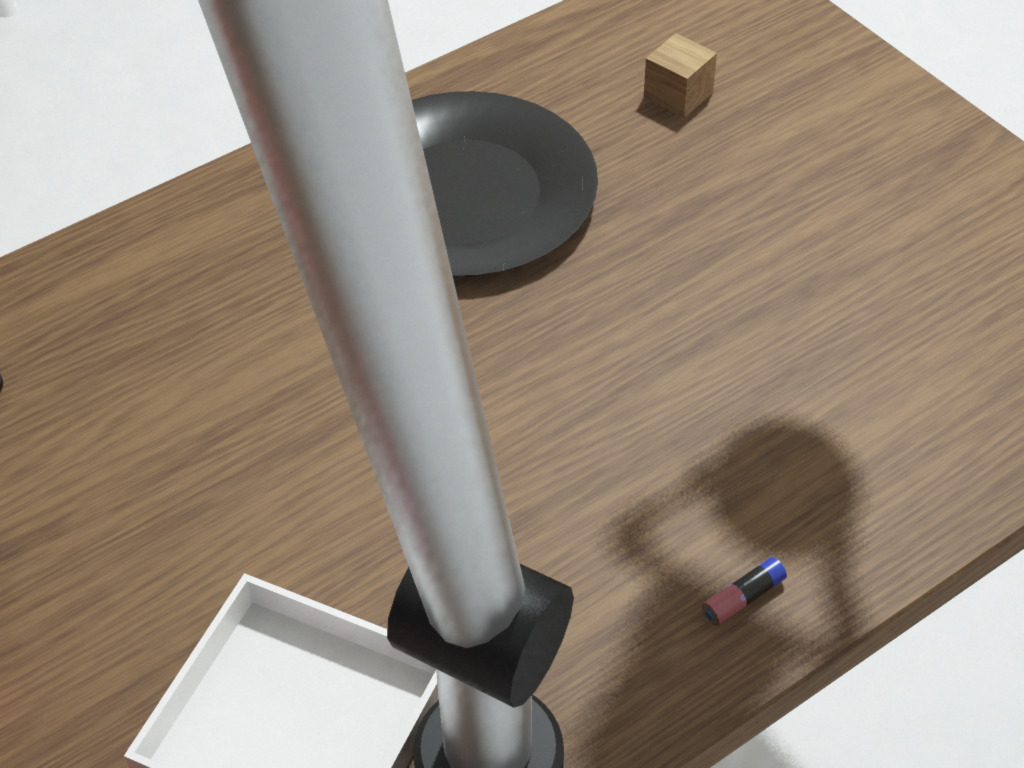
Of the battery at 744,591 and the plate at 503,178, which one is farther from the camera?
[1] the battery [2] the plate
[2] the plate
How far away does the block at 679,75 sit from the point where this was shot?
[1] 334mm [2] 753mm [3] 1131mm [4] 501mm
[3] 1131mm
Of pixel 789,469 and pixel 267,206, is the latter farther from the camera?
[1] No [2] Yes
[2] Yes
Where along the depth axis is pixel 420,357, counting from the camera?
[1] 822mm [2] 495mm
[2] 495mm
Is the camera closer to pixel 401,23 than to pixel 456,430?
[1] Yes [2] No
[2] No
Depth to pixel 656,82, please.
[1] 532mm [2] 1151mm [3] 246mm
[2] 1151mm
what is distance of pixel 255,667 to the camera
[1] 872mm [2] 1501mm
[1] 872mm
